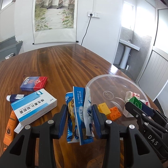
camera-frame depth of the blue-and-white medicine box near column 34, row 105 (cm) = 15.1
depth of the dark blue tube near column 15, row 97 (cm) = 16.9
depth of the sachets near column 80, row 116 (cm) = 9.9
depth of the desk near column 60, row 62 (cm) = 38.8
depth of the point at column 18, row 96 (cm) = 17.2
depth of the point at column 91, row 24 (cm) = 90.0
